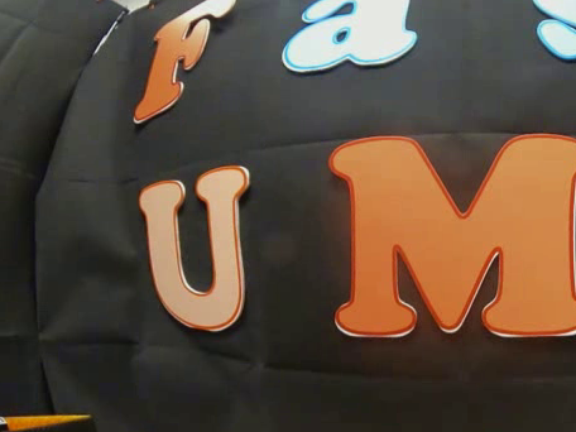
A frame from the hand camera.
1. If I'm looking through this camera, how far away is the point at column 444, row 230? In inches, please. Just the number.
19.4
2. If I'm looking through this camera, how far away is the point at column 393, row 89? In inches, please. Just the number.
22.6
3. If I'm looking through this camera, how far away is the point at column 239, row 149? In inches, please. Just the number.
27.1
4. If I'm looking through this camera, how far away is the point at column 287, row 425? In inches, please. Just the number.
24.2
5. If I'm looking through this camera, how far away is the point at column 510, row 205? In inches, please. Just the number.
17.9
